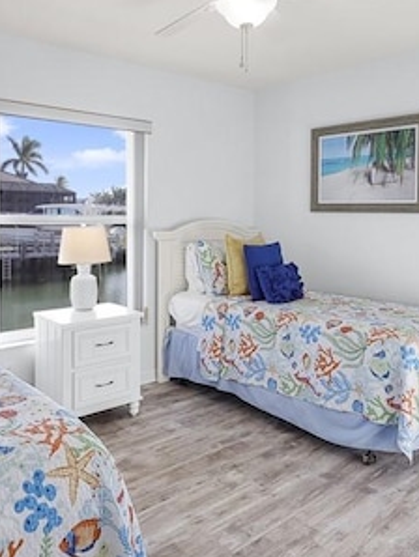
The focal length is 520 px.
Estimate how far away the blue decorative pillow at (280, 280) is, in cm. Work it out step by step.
Edges: (258, 283), (303, 283)
Actual size ≈ 30.6 cm
Size in the image = 303 - 258 = 45 px
Distance = focal length × actual size / size in the image = 520 × 30.6 / 45 = 353.6 cm
